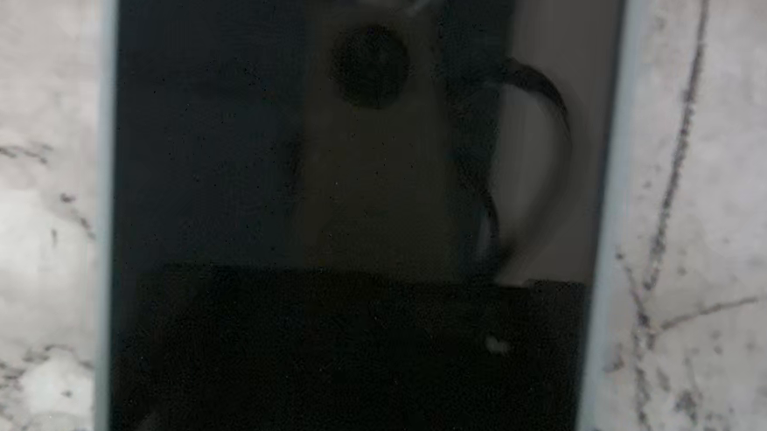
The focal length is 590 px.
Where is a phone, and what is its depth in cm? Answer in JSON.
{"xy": [421, 399], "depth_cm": 8.6}
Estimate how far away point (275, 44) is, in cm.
8.2
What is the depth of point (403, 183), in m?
0.083
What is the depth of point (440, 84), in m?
0.081
